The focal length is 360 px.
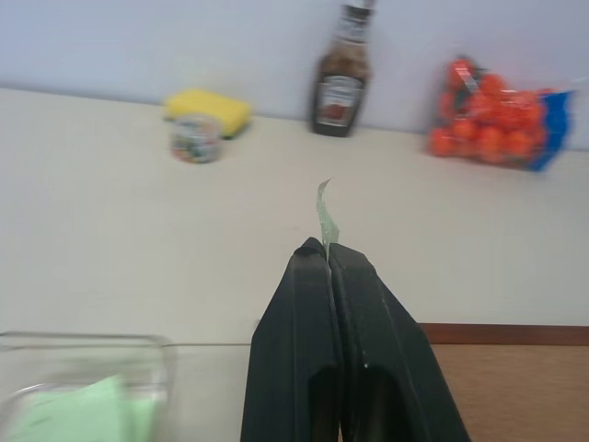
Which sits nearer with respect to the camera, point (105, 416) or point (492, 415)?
point (105, 416)

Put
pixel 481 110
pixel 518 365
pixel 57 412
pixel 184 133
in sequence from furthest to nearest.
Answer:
1. pixel 481 110
2. pixel 184 133
3. pixel 518 365
4. pixel 57 412

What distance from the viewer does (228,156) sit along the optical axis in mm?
482

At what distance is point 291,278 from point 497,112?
1.955 ft

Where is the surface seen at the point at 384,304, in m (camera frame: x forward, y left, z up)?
(0.070, -0.017, -0.015)

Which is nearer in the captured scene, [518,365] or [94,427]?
[94,427]

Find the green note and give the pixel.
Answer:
(324, 212)

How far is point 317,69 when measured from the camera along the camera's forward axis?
0.56 meters

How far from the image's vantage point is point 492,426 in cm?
23.7

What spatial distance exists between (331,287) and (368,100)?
0.59 meters

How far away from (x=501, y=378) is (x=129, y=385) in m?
0.26

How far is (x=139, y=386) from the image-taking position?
23.3 centimetres

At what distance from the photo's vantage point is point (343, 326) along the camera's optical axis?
6.5cm

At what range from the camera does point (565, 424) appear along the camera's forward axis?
9.66 inches

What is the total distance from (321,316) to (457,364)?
0.25 m

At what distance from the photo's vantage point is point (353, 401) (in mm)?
61

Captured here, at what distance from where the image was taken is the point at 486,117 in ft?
1.81

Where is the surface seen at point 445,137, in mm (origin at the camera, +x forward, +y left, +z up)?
(565, -237, 135)
